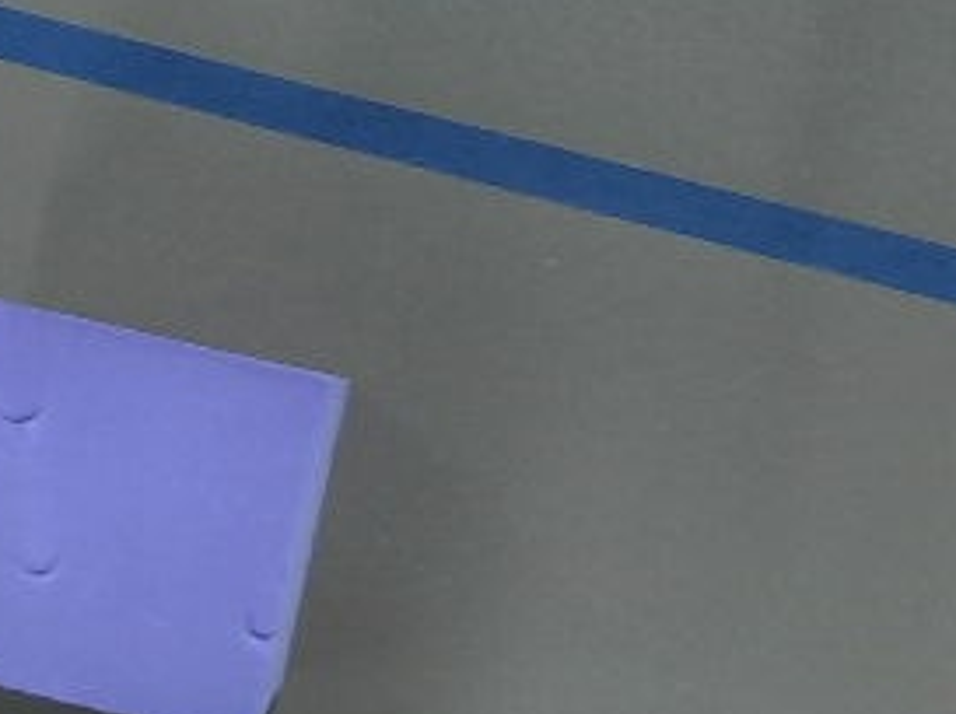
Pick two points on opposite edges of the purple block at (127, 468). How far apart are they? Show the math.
True span ≈ 6.3 cm
Edge pixels: (74, 702), (158, 336)
Span in pixels = √((158 − 74)² + (702 − 336)²) = 376 px
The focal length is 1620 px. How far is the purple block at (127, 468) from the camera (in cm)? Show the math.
Depth = focal length × true span ÷ span in pixels = 1620 × 6.3 ÷ 376 = 27.1 cm
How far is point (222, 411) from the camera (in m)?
0.269
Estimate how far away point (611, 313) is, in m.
0.341
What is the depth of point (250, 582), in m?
0.269
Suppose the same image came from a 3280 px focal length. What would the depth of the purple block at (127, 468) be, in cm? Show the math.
Depth = focal length × true span ÷ span in pixels = 3280 × 6.3 ÷ 376 = 55.0 cm
